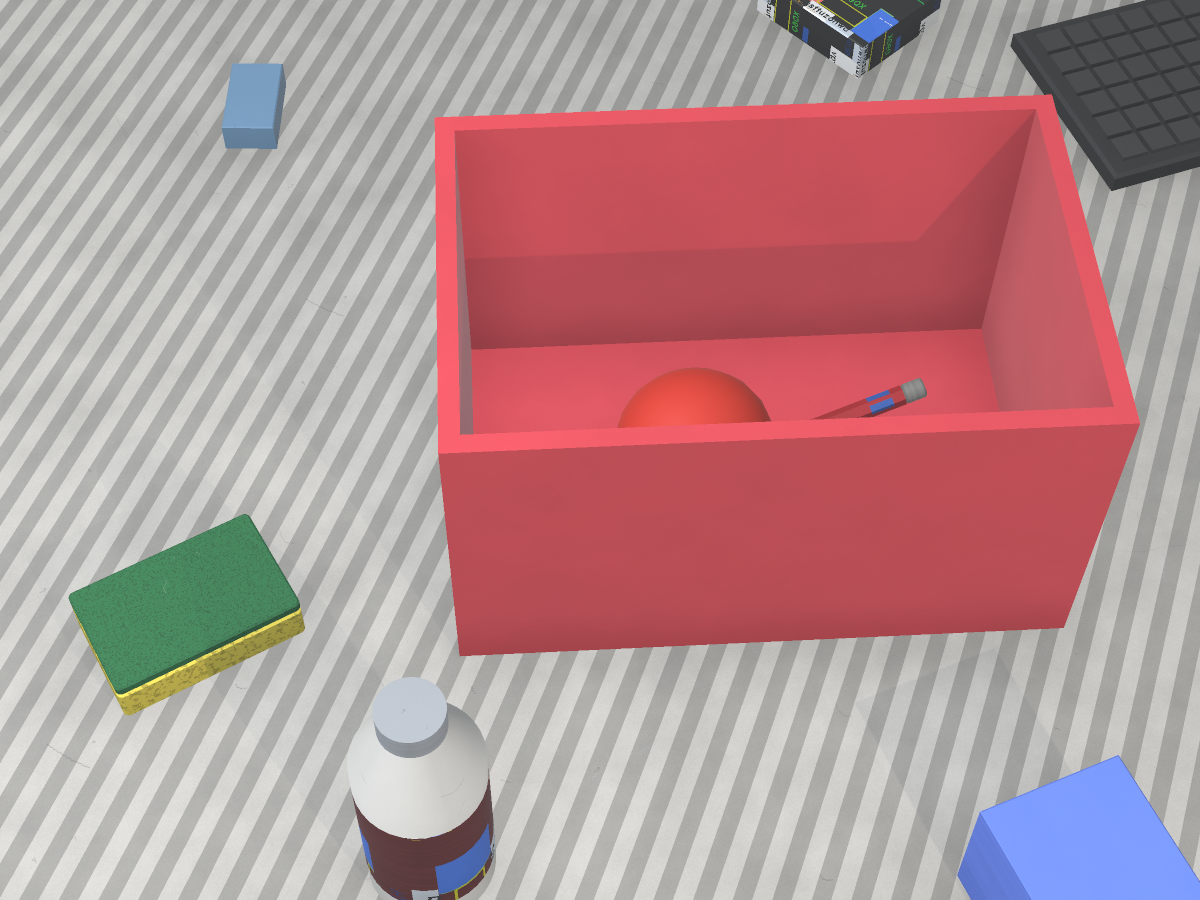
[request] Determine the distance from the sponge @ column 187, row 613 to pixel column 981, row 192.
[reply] 44.7cm.
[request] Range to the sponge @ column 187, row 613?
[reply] 96.0cm.
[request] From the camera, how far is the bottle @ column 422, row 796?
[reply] 81.3cm.
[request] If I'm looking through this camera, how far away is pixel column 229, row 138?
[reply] 117.3cm.
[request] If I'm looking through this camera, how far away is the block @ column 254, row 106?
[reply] 117.6cm.
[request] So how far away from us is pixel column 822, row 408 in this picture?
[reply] 106.6cm.
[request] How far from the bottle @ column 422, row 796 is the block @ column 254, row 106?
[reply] 51.7cm.
